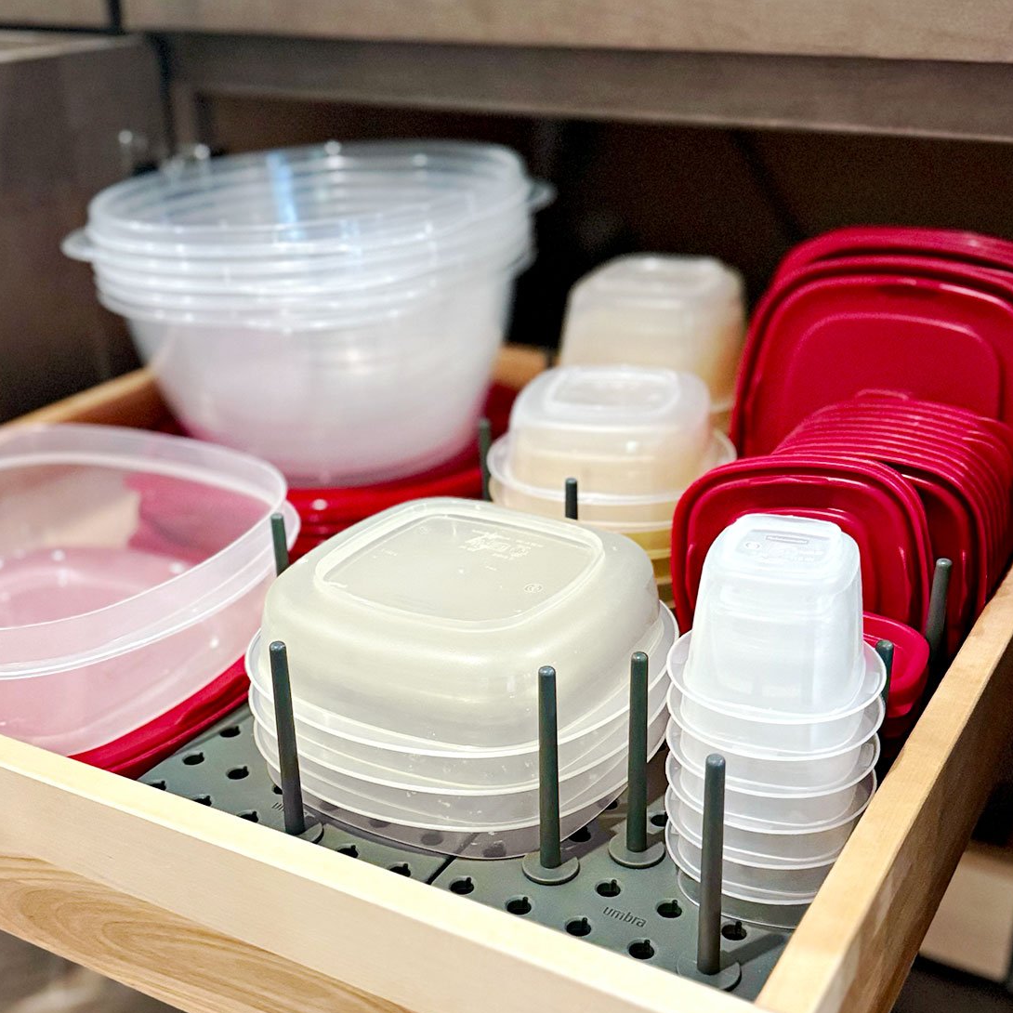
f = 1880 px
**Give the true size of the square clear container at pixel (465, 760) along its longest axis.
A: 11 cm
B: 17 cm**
B

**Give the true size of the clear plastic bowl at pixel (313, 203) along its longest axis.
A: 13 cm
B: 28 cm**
B

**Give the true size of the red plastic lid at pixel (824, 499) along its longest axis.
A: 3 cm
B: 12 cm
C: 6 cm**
B

